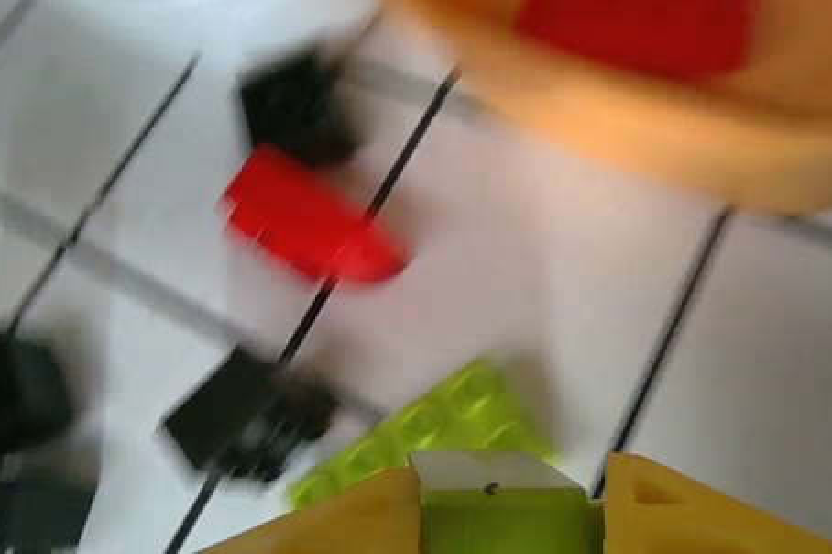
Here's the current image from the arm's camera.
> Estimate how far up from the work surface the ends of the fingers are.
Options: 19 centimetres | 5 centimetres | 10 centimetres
10 centimetres
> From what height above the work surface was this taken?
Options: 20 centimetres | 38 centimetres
20 centimetres
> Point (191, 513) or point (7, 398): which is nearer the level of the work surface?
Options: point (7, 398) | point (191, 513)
point (191, 513)
